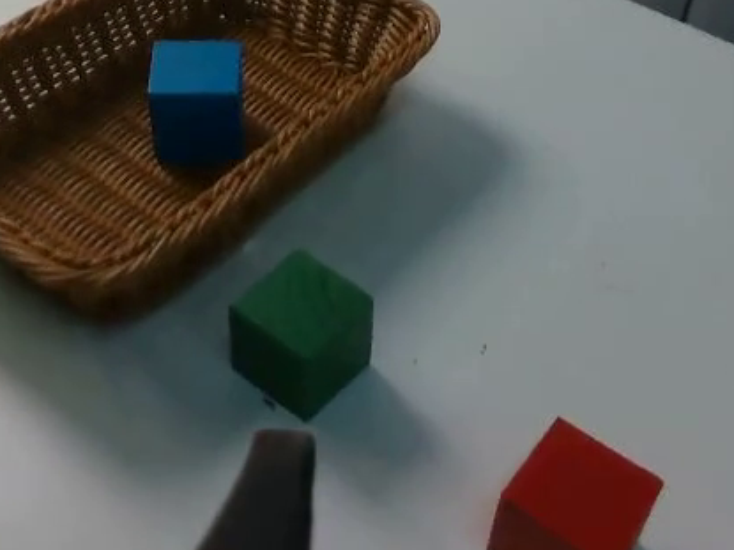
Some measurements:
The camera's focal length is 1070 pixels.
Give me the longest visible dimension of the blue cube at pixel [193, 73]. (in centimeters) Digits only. 7.1
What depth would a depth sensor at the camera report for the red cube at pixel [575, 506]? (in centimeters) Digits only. 43.1
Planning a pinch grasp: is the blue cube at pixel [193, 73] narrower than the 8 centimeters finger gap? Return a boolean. True
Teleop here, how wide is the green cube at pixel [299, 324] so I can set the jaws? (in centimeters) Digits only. 7.0
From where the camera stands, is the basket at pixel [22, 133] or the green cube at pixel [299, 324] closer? green cube
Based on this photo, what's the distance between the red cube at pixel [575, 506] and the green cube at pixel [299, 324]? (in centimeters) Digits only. 14.2
